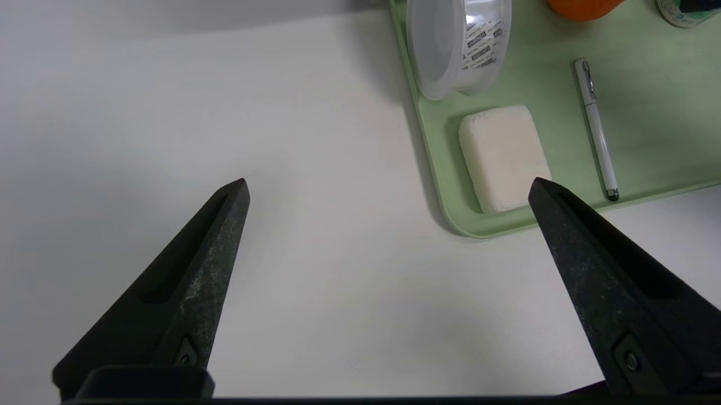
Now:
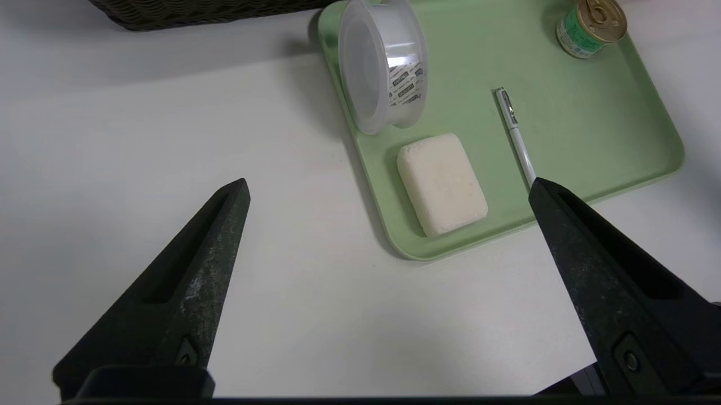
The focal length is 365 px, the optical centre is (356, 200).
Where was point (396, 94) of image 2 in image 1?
[470, 57]
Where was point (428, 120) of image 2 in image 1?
[497, 89]
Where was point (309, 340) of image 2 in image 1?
[353, 305]
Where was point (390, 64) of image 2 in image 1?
[467, 22]
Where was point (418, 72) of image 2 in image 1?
[497, 33]
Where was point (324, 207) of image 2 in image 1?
[379, 173]
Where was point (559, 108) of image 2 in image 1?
[647, 84]
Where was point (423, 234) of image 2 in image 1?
[480, 210]
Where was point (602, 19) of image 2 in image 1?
out of view
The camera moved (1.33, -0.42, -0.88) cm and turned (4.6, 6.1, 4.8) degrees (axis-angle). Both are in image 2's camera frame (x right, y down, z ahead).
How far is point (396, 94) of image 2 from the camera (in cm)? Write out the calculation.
Same point in image 1: (470, 57)
Lens distortion: small
Without the rotation = (470, 57) rotated by (-4.6, -6.1, -4.8) degrees = (416, 86)
Parallax in x = 416 − 396 = 20 px
Pixels from centre = 416 − 356 = 60 px
Depth = (focal length × move right − pixels from centre × move ahead) / parallax = (365 × 1.33 − 60 × (-0.88)) / 20 = (485.45 − (-52.8)) / 20 = 538.25 / 20 = 26.9 cm
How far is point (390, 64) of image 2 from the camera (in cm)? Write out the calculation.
Same point in image 1: (467, 22)
Lens distortion: small
Without the rotation = (467, 22) rotated by (-4.6, -6.1, -4.8) degrees = (410, 54)
Parallax in x = 410 − 390 = 20 px
Pixels from centre = 410 − 356 = 54 px
Depth = (focal length × move right − pixels from centre × move ahead) / parallax = (365 × 1.33 − 54 × (-0.88)) / 20 = (485.45 − (-47.52)) / 20 = 532.97 / 20 = 26.6 cm
